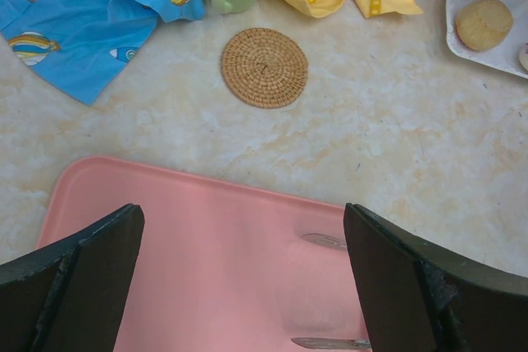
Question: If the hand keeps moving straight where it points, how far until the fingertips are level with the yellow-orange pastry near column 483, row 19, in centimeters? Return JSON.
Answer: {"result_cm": 32.9}

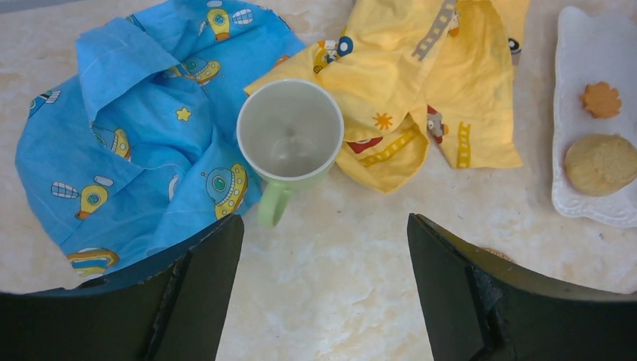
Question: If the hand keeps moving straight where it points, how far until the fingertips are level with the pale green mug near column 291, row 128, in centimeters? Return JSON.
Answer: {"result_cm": 17.2}

